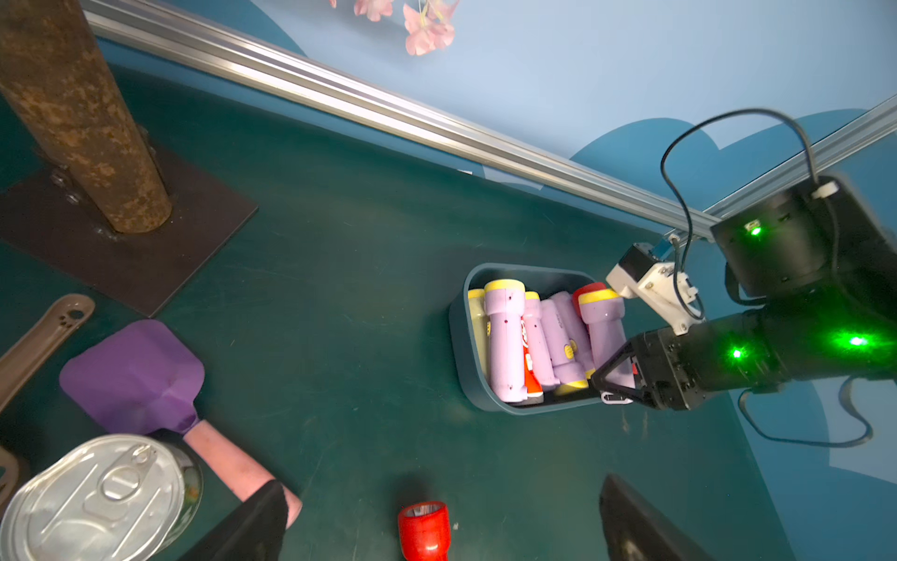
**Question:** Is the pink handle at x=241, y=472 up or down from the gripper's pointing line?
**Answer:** down

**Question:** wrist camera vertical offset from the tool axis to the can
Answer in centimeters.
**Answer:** 9.4 centimetres down

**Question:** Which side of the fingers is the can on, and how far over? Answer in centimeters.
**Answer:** 19.5 centimetres to the left

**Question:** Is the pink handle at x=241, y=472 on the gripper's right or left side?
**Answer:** left

